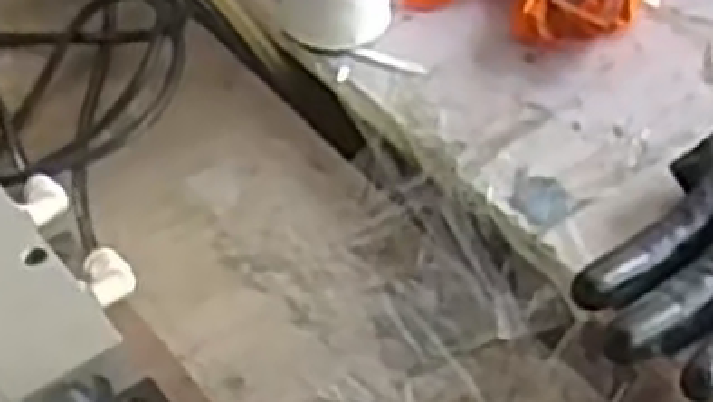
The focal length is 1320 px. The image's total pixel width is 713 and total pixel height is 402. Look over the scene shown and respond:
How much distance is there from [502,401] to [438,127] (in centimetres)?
13.4

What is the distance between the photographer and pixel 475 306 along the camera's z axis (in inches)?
20.31

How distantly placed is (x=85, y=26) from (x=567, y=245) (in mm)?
273

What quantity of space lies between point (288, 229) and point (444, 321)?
0.288 feet

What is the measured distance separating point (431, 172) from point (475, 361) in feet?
0.307

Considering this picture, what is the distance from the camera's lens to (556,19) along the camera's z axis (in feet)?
1.948

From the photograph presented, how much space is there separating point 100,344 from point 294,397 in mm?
80

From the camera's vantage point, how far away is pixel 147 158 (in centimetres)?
59.5

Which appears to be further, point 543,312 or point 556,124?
point 556,124

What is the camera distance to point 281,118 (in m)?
0.603

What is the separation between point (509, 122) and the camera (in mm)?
567

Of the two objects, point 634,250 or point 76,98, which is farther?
point 76,98

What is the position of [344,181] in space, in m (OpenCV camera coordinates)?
(-0.005, -0.008, 0.577)

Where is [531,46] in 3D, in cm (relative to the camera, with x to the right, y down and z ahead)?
(7.9, -7.0, 59.8)

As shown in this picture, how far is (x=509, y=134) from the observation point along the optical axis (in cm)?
56.0

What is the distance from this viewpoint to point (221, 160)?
59.2 centimetres

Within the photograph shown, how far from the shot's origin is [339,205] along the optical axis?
56.9 cm

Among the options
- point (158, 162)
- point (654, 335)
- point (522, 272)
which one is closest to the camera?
point (654, 335)

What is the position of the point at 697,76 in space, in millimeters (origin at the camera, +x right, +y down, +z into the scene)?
(151, -55, 581)

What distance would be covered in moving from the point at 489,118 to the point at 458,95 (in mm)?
21

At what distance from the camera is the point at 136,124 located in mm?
584

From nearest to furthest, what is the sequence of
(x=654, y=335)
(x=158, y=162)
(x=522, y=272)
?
1. (x=654, y=335)
2. (x=522, y=272)
3. (x=158, y=162)

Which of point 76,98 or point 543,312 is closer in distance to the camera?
point 543,312
